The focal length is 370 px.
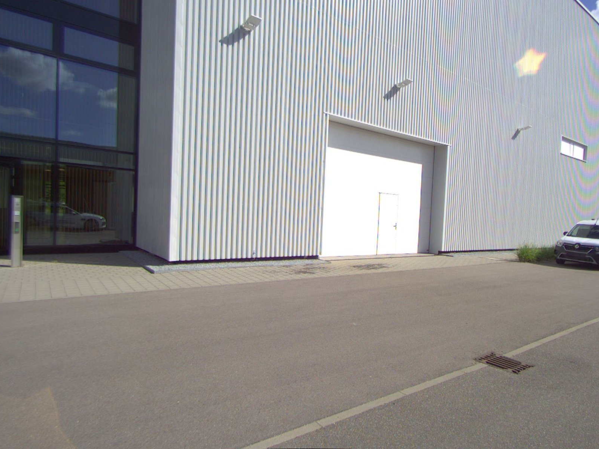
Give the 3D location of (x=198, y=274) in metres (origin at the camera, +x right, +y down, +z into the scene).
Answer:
(-2.18, 1.03, 8.02)

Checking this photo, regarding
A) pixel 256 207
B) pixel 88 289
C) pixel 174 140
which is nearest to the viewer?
pixel 88 289

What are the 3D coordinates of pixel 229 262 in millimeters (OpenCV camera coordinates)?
(-1812, 951, 9622)

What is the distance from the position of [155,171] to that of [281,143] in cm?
346

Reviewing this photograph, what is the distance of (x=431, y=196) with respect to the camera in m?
15.5

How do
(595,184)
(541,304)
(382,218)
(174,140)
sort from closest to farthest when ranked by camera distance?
(541,304) → (174,140) → (382,218) → (595,184)

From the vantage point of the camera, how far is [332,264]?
34.2 feet

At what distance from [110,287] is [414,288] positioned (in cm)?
590

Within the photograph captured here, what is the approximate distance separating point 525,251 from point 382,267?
25.5 ft

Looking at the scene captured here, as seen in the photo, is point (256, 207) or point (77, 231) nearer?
point (256, 207)

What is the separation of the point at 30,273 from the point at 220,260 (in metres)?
3.92

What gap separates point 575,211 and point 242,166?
2425 centimetres

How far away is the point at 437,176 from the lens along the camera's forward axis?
50.2 feet

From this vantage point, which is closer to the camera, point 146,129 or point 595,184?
point 146,129

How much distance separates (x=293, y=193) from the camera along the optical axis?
35.6ft

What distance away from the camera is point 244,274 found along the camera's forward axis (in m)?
8.22

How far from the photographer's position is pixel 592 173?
2517 centimetres

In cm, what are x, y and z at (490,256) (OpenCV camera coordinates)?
(757, 123, 1433)

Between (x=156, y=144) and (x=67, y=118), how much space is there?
3187mm

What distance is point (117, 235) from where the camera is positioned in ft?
47.4

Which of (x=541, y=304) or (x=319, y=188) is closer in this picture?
(x=541, y=304)

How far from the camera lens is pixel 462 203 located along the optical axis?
1600 centimetres

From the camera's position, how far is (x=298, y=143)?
35.7ft
